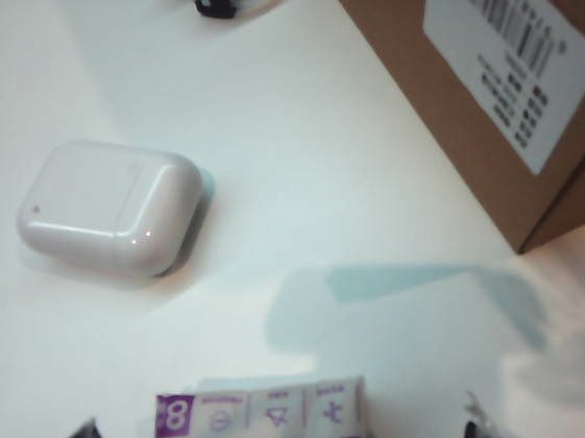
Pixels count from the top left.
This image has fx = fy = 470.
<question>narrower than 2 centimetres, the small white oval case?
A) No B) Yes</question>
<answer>A) No</answer>
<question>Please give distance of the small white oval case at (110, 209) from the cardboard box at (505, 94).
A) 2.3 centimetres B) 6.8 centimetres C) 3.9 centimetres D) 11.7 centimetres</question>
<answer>D) 11.7 centimetres</answer>
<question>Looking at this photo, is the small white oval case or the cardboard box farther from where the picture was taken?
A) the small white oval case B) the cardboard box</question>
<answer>A) the small white oval case</answer>
